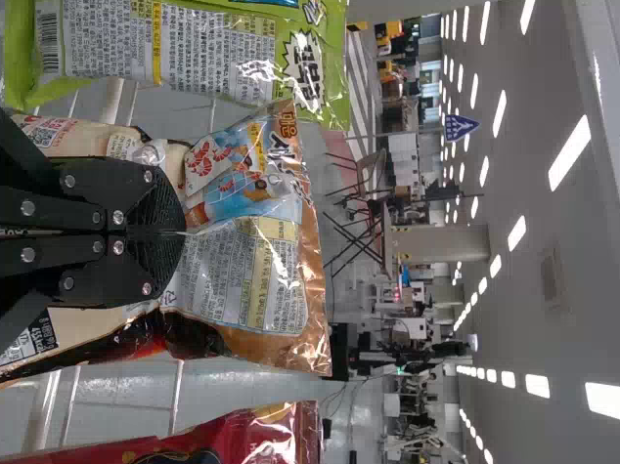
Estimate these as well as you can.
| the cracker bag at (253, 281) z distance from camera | 176 millimetres |
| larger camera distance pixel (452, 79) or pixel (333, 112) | pixel (452, 79) |
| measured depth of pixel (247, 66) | 256 millimetres |
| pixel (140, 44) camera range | 237 millimetres |
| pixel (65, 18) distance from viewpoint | 232 millimetres |
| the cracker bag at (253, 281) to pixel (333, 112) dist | 166 millimetres |
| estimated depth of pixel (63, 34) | 233 millimetres |
